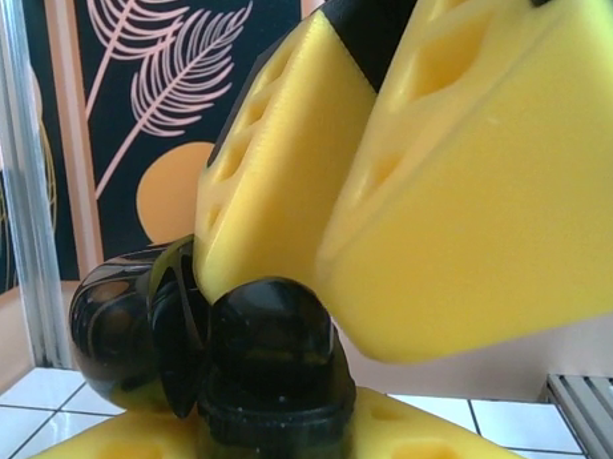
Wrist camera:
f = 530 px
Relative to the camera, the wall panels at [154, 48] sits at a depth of 68.3 cm.
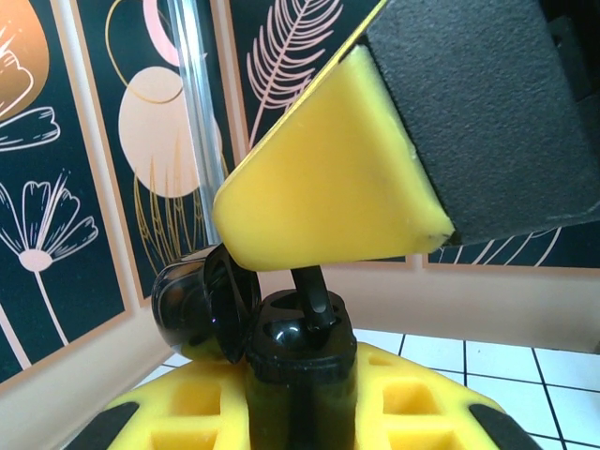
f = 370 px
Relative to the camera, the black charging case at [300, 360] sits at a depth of 6.1 cm.
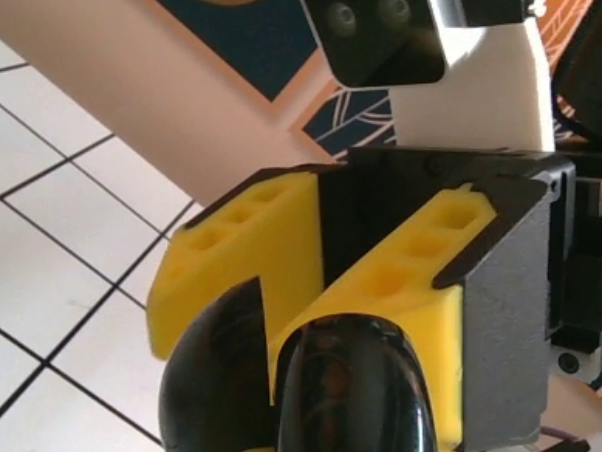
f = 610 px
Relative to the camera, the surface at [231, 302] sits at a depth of 10.9 cm.
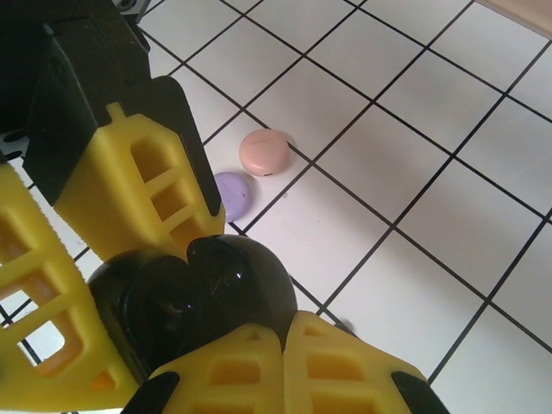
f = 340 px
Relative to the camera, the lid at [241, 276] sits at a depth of 8.1 cm.
